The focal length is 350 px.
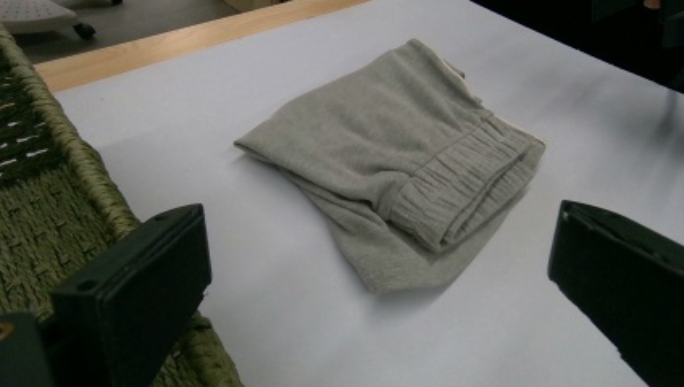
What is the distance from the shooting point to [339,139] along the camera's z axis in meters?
0.299

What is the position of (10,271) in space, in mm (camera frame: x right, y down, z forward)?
(-191, 45, 200)

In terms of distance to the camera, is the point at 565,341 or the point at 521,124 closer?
the point at 565,341

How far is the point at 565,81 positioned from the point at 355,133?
322mm

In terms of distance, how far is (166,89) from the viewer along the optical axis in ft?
1.122

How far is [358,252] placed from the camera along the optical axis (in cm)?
23.3

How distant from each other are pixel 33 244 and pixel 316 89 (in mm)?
249

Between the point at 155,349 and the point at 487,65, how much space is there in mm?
486

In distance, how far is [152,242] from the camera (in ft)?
0.228

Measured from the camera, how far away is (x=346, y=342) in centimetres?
20.8

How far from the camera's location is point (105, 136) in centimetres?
29.2

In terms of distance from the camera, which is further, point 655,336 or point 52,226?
point 52,226

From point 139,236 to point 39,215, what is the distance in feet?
0.715

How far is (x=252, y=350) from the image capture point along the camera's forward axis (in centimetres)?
19.9

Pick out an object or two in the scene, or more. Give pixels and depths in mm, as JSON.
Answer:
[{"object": "garment", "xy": [404, 170], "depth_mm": 260}]

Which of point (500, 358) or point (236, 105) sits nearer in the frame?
point (500, 358)

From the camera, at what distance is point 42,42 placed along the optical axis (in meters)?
1.388

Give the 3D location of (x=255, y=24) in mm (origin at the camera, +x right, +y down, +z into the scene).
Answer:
(-117, -228, 471)
